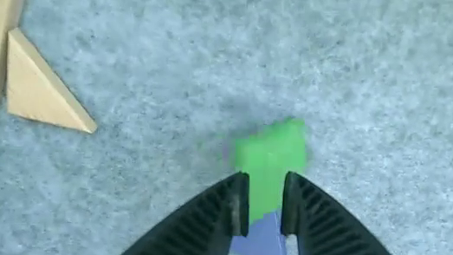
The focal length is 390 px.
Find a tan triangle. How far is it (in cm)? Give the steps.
Pixel: (39, 97)
Opposite edges: (12, 113), (58, 76)
Apparent size = √((58 − 12)² + (113 − 76)²) = 59 px
Real size ≈ 2.4 cm
Distance from the camera = focal length × real size / apparent size = 390 × 2.4 / 59 = 15.9 cm
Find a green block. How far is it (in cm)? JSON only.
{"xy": [274, 152], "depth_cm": 16.5}
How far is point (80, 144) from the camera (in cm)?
17.5
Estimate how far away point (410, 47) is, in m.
0.158
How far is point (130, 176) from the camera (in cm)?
18.1
